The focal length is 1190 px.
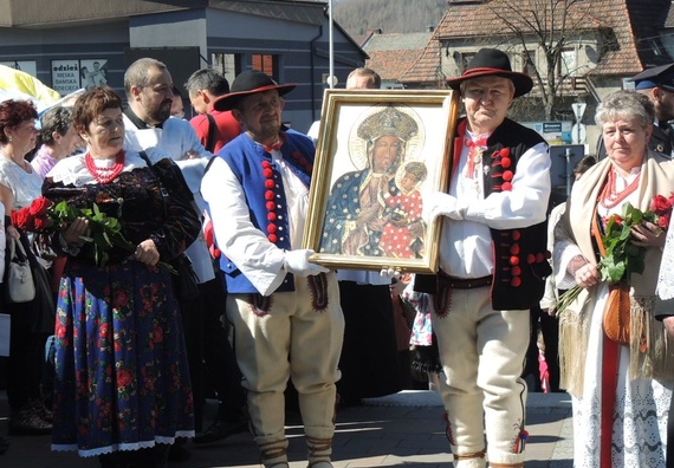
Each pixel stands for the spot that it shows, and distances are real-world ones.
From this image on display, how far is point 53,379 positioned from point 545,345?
13.9 ft

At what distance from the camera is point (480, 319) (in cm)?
561

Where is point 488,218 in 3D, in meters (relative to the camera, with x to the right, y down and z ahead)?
(0.68, -0.07, 5.33)

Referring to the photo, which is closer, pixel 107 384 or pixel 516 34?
pixel 107 384

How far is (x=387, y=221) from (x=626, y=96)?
1.26 meters

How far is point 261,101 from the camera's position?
231 inches

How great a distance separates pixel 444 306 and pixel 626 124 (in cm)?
119

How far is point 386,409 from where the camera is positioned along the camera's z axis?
788cm

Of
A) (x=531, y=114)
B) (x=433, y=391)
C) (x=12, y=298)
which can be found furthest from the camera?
(x=531, y=114)

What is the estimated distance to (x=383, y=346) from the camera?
7.98m

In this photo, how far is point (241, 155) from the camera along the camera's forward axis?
584 cm

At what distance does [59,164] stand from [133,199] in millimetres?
438

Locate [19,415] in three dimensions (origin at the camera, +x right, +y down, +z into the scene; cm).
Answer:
(-200, 115, 746)

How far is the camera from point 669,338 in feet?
17.5

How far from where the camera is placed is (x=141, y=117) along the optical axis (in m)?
6.93

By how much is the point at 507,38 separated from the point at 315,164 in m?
50.5

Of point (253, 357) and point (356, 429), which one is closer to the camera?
point (253, 357)

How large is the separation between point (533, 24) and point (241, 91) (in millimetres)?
49803

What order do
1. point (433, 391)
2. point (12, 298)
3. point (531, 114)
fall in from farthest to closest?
point (531, 114) → point (433, 391) → point (12, 298)

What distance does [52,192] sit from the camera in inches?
231

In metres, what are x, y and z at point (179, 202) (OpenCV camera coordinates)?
(-0.80, -0.16, 6.01)

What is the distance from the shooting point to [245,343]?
591 centimetres

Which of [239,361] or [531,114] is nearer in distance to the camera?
[239,361]
